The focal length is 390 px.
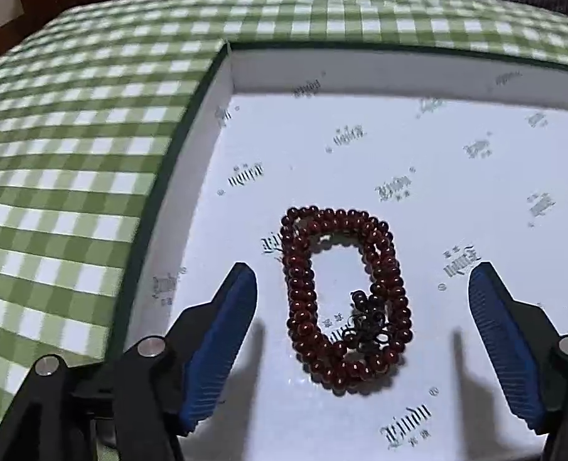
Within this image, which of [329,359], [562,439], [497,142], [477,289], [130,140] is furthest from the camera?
[130,140]

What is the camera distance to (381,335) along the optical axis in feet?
0.412

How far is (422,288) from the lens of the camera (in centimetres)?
14.5

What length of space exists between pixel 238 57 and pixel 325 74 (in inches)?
2.07

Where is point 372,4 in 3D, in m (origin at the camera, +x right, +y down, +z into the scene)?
(0.079, -0.217, 0.319)

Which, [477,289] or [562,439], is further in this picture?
[477,289]

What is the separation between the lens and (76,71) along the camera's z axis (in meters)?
0.270

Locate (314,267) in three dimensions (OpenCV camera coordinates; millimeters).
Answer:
(12, 15, 154)

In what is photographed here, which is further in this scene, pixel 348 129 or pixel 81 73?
pixel 81 73

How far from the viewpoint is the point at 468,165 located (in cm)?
17.8

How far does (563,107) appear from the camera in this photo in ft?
0.652

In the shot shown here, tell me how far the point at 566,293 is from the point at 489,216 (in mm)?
52

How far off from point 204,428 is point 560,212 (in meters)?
0.184

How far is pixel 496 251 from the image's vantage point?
149mm

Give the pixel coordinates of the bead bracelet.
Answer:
[344, 300]

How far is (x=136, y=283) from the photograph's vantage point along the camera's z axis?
125mm

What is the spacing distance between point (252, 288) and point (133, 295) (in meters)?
0.041

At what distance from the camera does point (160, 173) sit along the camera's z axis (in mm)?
147
